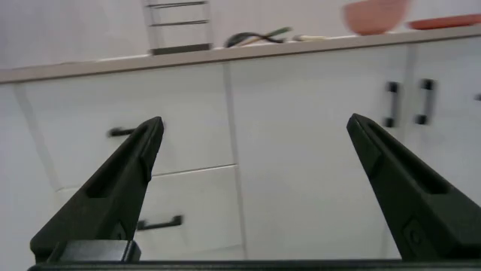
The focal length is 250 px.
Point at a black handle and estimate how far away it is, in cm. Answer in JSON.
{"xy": [428, 83], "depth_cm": 53.7}
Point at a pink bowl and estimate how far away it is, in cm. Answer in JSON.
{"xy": [373, 16], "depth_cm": 56.3}
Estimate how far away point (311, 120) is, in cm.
53.2
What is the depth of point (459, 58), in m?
0.531
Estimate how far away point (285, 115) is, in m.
0.522
